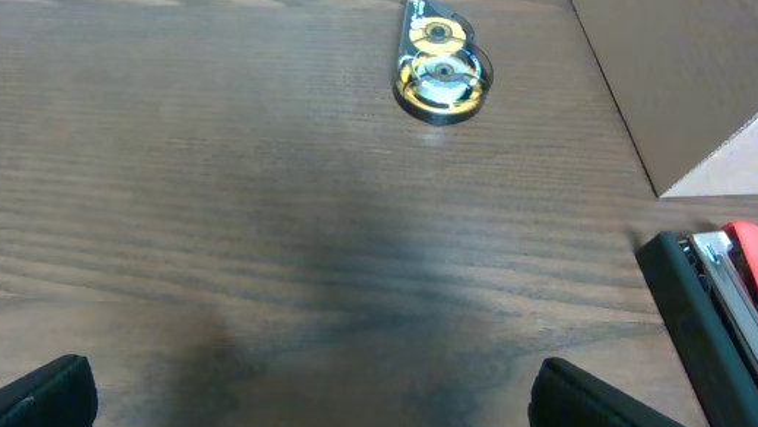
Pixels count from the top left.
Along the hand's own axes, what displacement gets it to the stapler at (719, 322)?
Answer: 14.4 cm to the right / 3.4 cm down / 6.1 cm forward
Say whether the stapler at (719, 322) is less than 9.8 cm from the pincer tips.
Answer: nope
